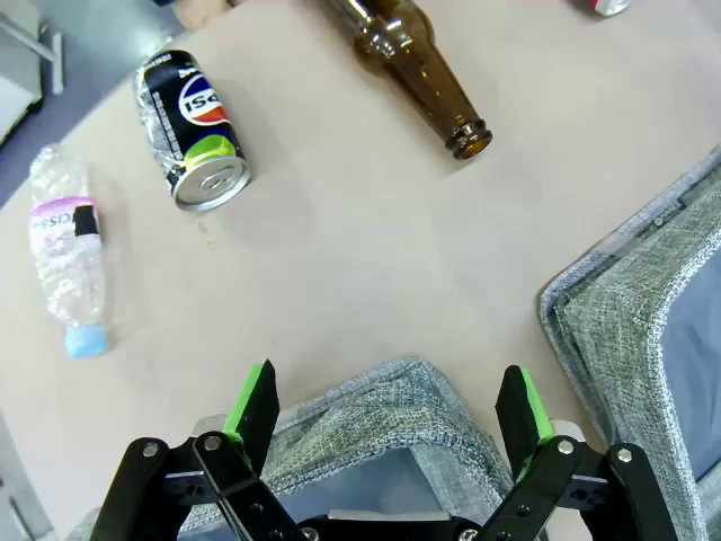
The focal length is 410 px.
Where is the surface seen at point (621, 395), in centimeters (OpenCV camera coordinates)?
(11.2, 5.1, 14.6)

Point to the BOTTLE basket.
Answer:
(372,410)

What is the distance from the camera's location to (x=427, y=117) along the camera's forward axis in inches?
8.84

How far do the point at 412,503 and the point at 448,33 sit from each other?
312 mm

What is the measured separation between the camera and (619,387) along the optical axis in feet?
0.480

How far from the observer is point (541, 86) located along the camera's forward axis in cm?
23.7

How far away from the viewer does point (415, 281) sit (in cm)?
24.0

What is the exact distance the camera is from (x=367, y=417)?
16.3 centimetres

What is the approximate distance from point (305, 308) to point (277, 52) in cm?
18.9

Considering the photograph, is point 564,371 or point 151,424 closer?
point 564,371

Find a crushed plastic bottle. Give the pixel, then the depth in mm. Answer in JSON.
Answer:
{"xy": [70, 249], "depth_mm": 243}

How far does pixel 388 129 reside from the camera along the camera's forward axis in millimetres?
251

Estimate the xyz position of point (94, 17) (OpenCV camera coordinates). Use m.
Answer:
(-1.078, -1.048, 1.156)

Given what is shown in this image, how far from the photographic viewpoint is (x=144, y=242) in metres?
0.272

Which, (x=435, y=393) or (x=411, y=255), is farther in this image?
(x=411, y=255)

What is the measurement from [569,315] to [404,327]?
0.095 m

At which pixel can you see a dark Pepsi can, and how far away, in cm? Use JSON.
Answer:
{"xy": [194, 132], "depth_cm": 22.3}

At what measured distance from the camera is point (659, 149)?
0.725 ft

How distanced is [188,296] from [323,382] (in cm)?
10.9

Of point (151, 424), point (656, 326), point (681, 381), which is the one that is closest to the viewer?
point (656, 326)
